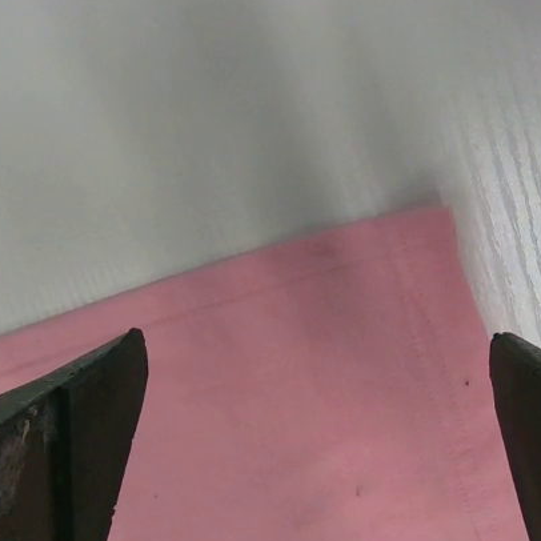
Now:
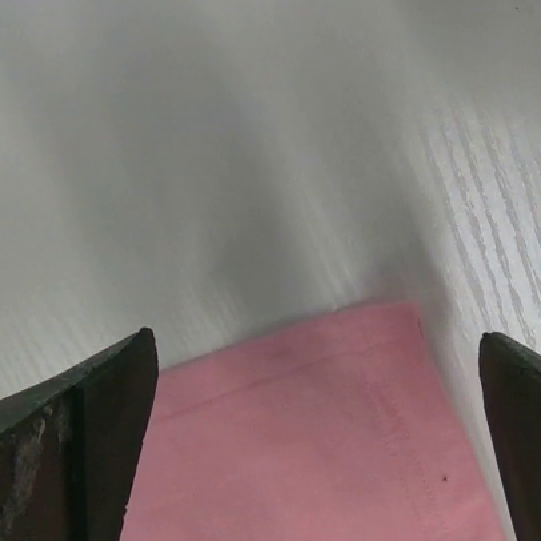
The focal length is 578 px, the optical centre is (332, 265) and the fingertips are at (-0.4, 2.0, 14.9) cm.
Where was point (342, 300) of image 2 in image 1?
[380, 204]
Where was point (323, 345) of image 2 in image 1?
[360, 246]
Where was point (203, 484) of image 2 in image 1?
[238, 371]
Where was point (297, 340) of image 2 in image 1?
[335, 240]
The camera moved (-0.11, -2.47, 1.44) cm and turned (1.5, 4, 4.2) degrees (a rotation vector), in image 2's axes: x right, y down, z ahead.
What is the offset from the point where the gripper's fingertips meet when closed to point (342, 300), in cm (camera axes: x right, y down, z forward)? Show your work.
Same point in image 1: (380, 204)
Lens distortion: small
Corrected for the turn = (380, 204) rotated by (-1.5, -4, -4.2) degrees = (335, 218)
Disparity in y = 218 − 300 = -82 px
Pixels from centre = 218 − 265 = -47 px
Depth = (focal length × move down − pixels from centre × move ahead) / disparity = (578 × (-2.47) − (-47) × 1.44) / (-82) = (-1427.66 − (-67.68)) / (-82) = -1359.98 / (-82) = 16.6 cm
Right of the camera = (x − centre x) × depth / focal length = (342 − 332) × 16.6 / 578 = 0.3 cm
Down from the camera = (y − centre y) × depth / focal length = (300 − 265) × 16.6 / 578 = 1.0 cm
Offset = (right, down, depth) − fingertips = (0.3, 1.0, 16.6) − (-0.4, 2.0, 14.9) = (0.7, -1.0, 1.7) cm
Is that point where the fingertips would close? no
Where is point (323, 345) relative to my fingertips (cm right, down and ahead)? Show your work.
Same point in image 1: (360, 246)
Lens distortion: small
Corrected for the turn = (360, 246) rotated by (-1.5, -4, -4.2) degrees = (319, 261)
Disparity in y = 261 − 345 = -84 px
Pixels from centre = 261 − 265 = -4 px
Depth = (focal length × move down − pixels from centre × move ahead) / disparity = (578 × (-2.47) − (-4) × 1.44) / (-84) = (-1427.66 − (-5.76)) / (-84) = -1421.9 / (-84) = 16.9 cm
Right of the camera = (x − centre x) × depth / focal length = (323 − 332) × 16.9 / 578 = -0.3 cm
Down from the camera = (y − centre y) × depth / focal length = (345 − 265) × 16.9 / 578 = 2.3 cm
Offset = (right, down, depth) − fingertips = (-0.3, 2.3, 16.9) − (-0.4, 2.0, 14.9) = (0.1, 0.3, 2.0) cm
Is that point where the fingertips would close? maybe
